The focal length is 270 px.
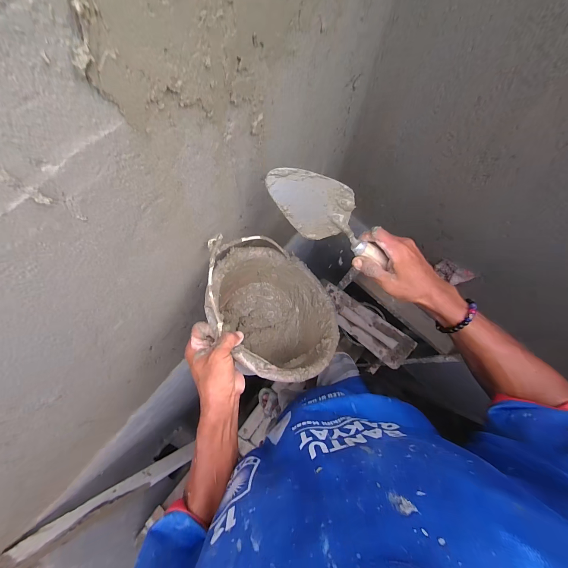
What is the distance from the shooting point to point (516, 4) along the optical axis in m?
0.290

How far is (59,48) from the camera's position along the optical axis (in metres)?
0.149

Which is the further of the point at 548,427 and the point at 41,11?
the point at 548,427

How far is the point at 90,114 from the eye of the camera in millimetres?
181

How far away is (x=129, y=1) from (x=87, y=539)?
135.8 centimetres

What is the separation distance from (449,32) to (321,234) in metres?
0.296

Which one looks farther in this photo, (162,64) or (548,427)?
(548,427)

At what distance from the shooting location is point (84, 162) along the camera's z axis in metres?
0.198

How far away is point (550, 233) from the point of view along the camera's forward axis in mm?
455

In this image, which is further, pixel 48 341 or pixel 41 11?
pixel 48 341

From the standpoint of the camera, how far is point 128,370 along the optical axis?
561 millimetres

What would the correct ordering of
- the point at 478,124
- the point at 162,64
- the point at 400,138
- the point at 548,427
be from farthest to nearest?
the point at 400,138 → the point at 478,124 → the point at 548,427 → the point at 162,64

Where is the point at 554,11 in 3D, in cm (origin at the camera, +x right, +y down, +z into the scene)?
(27.4, -27.6, 27.5)

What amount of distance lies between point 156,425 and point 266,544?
136.8 centimetres

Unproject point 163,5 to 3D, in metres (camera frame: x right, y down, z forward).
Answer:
(-0.074, -0.171, 0.167)

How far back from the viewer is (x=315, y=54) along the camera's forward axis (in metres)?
0.326

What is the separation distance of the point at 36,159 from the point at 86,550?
1255 millimetres

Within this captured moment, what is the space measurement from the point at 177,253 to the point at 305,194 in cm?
19.9

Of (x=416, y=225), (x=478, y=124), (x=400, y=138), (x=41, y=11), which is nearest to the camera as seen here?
(x=41, y=11)

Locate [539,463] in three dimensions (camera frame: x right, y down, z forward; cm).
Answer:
(22.5, 15.8, 23.9)

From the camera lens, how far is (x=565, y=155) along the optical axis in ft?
1.168

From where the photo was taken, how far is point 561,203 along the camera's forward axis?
40.5 centimetres

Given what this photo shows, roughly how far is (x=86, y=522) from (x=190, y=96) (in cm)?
119.6
